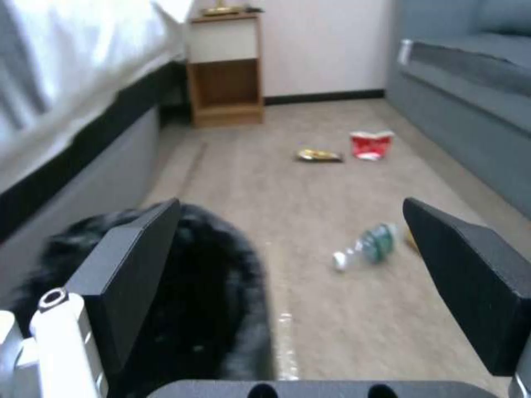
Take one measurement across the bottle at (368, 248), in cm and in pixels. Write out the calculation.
Real span ≈ 16.3 cm
Edge pixels: (335, 265), (396, 235)
Apparent span = sqrt((396 - 335)^2 + (265 - 235)^2) = 68 px
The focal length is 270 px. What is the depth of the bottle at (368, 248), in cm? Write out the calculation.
Depth = focal length * real span / apparent span = 270 * 16.3 / 68 = 64.7 cm
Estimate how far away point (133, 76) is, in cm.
90.3
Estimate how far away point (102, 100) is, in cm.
74.2
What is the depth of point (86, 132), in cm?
71.9
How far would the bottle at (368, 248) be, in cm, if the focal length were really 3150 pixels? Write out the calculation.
Depth = focal length * real span / apparent span = 3150 * 16.3 / 68 = 755.1 cm
